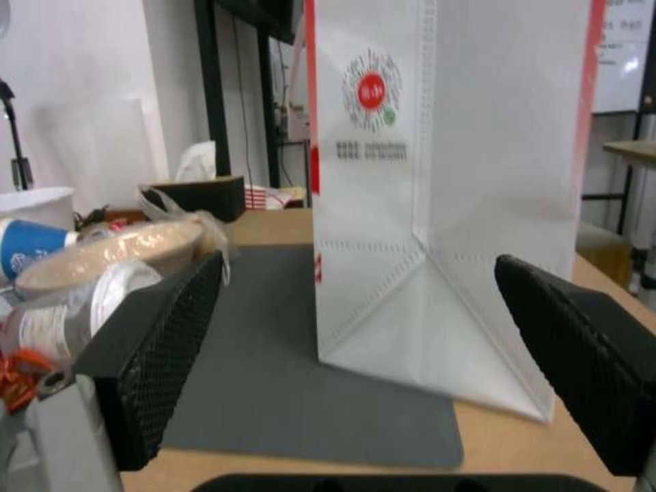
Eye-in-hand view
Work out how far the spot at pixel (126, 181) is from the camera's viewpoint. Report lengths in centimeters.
85.7 cm

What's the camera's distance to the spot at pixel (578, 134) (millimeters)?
225 mm

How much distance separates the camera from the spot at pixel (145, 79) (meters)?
0.790 m

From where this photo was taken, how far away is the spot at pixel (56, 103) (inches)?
33.7 in

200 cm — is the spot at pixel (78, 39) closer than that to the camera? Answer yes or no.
Yes

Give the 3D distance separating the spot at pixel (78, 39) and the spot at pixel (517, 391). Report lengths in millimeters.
1058 mm

